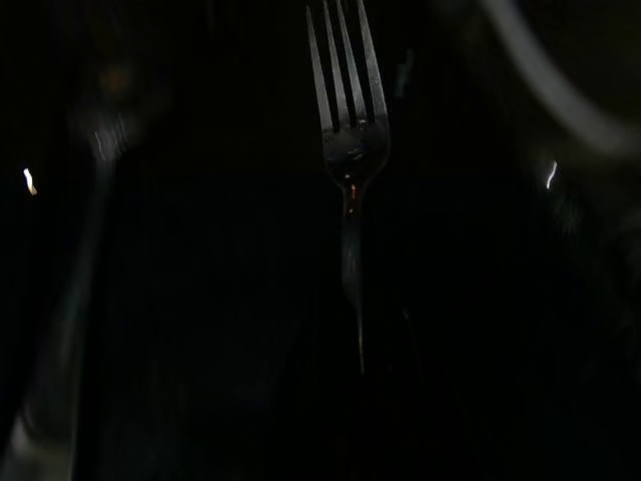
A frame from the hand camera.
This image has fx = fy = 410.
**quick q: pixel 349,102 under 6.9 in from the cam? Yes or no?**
yes

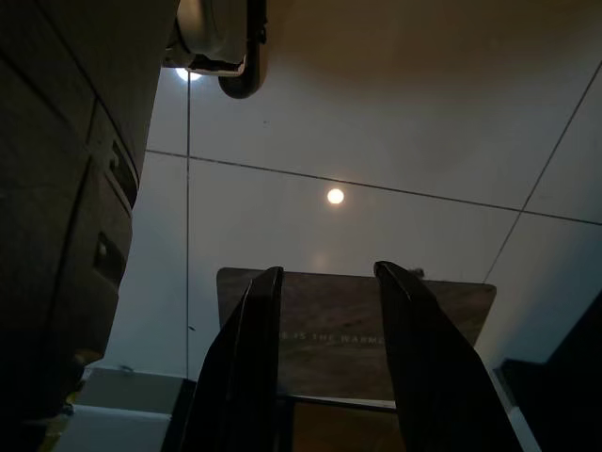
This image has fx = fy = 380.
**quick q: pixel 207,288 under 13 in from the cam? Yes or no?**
no

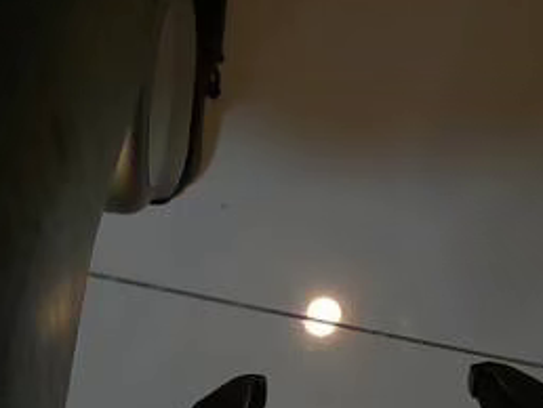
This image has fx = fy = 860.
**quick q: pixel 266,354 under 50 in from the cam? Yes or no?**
yes

